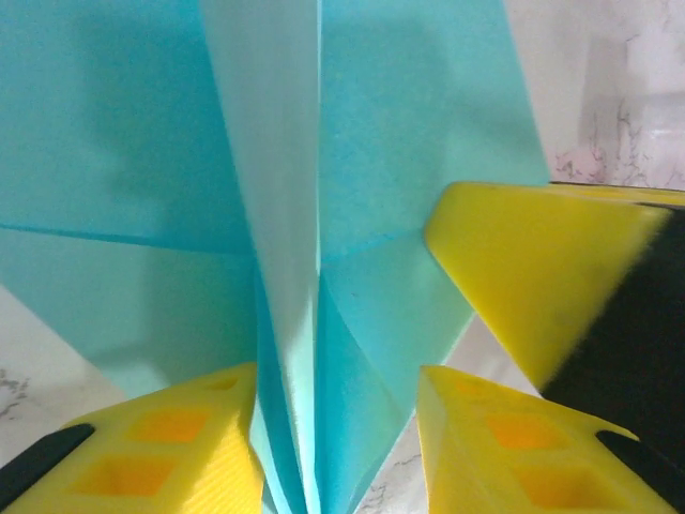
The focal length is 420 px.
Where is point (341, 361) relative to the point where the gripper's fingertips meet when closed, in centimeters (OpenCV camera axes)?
(-0.1, 0.2, 2.8)

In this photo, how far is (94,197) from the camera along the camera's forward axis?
0.078 metres

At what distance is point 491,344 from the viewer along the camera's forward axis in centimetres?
17.0

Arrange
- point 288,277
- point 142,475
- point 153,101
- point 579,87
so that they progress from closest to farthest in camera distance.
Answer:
point 142,475, point 153,101, point 288,277, point 579,87

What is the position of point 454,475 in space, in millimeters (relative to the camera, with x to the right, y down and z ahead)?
(18, 35, 67)

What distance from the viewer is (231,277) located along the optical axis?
0.320 ft

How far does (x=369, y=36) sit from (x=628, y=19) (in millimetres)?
146

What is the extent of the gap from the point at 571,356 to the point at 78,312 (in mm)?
90

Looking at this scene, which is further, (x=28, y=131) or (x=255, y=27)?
(x=255, y=27)

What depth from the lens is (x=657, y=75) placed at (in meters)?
0.211

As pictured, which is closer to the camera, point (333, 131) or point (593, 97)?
point (333, 131)

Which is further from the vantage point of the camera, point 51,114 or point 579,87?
point 579,87

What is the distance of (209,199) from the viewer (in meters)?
0.092

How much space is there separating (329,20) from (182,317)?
0.263 ft

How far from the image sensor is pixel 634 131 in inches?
8.18

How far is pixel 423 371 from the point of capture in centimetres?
8.8

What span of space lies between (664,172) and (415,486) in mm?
227

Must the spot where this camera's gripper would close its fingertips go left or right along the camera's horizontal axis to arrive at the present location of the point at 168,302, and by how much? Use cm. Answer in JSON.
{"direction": "left", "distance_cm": 3.8}

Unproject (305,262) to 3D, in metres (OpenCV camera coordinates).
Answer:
(-0.009, 0.002, 0.112)

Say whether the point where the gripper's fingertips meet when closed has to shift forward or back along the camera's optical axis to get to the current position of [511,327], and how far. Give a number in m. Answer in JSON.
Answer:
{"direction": "back", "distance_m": 0.018}

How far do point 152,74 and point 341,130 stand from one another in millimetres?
50

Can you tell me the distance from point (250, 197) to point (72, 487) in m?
0.064

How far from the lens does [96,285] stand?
0.266 ft

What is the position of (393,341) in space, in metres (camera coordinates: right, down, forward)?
(0.017, 0.028, 0.138)

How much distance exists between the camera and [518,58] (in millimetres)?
144

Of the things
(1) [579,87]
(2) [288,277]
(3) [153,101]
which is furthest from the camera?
(1) [579,87]

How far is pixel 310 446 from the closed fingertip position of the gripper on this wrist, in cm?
2.8
